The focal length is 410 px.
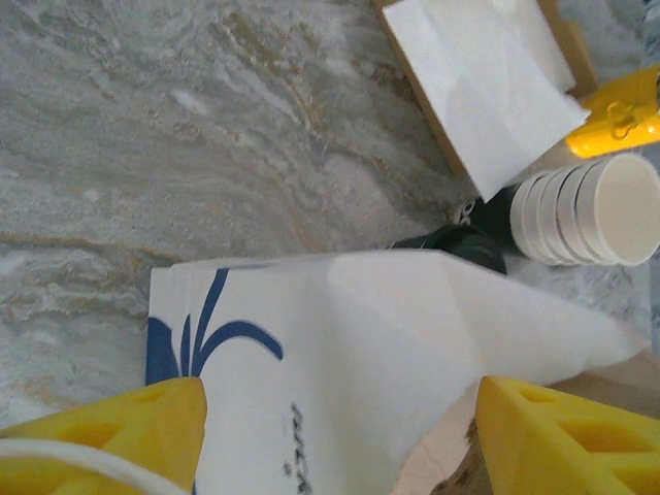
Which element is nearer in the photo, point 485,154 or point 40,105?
point 40,105

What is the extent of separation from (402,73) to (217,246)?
27.6cm

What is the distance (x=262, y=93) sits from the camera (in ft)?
1.251

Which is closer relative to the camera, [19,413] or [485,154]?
[19,413]

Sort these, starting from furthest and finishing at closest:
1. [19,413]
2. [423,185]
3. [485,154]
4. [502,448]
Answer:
1. [423,185]
2. [485,154]
3. [19,413]
4. [502,448]

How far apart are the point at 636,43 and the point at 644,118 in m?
0.261

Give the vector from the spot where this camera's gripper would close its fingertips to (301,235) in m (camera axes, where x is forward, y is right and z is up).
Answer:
(0.303, -0.034, 0.047)

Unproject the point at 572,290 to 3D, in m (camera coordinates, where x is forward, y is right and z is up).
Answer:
(0.552, 0.327, -0.058)

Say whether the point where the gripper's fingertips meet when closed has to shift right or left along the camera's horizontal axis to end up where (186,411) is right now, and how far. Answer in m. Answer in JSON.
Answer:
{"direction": "left", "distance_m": 0.032}

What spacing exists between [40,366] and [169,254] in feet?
0.416

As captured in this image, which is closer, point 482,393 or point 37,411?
point 482,393

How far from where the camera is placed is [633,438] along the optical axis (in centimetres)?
6.5

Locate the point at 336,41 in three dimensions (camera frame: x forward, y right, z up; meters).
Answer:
(0.413, 0.002, 0.212)

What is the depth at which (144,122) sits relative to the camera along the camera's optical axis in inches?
13.39

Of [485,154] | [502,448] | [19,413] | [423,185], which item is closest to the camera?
[502,448]

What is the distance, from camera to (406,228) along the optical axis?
0.446m

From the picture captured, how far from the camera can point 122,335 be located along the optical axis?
0.331 m

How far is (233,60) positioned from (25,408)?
1.097 feet

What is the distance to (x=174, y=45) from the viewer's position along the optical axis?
35.1 cm

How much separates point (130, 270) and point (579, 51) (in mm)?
555

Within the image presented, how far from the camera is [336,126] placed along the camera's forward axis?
0.412 metres

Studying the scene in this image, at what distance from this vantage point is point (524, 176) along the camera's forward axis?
516 millimetres

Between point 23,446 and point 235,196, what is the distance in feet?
1.055

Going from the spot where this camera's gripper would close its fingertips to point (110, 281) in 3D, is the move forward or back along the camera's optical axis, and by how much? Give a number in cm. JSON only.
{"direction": "forward", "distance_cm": 23.6}

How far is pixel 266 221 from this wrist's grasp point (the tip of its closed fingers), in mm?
302

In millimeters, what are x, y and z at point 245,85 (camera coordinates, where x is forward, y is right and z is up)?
(375, -83, 152)

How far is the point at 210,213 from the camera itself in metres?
0.361
